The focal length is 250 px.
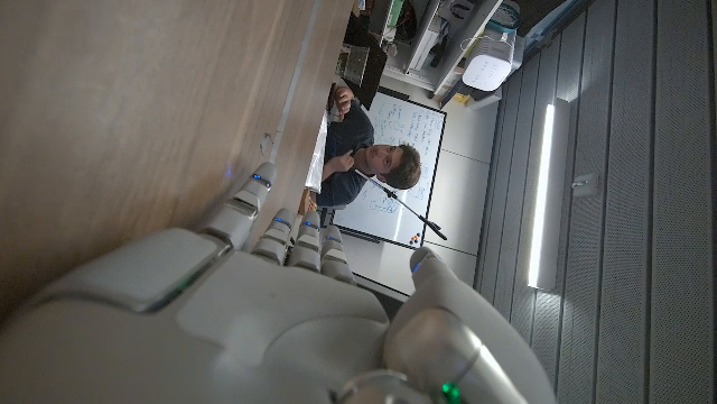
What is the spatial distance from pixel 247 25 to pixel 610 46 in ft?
7.551

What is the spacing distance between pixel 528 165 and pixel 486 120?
76.4cm

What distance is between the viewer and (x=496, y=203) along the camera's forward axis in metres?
2.244

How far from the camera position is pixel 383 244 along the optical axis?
7.441 feet

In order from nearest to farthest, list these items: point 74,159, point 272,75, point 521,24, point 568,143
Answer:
point 74,159, point 272,75, point 568,143, point 521,24

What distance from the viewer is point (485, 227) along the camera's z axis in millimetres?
2331

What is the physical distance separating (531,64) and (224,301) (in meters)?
2.935

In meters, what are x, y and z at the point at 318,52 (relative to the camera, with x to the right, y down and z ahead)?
(-0.046, -0.189, 0.326)

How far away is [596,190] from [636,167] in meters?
0.193

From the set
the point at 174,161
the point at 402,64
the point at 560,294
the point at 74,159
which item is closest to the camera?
the point at 74,159

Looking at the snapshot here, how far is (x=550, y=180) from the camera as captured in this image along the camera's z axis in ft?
5.292

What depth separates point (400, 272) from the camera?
2251 mm

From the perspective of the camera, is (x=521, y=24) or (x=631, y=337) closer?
(x=631, y=337)

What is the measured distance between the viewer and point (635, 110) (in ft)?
4.319

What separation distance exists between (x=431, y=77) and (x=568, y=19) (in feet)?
3.297

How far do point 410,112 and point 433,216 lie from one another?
899 mm

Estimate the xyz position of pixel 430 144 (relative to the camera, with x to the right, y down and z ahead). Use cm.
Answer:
(67.2, -51.3, 216.1)

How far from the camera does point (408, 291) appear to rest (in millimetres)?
2237

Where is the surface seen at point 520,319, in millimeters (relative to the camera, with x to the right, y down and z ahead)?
(1162, 716, 1731)

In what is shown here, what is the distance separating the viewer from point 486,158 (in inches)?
97.99

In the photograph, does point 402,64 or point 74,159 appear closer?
point 74,159

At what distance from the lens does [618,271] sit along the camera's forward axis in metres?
1.230

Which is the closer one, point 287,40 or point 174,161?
point 174,161
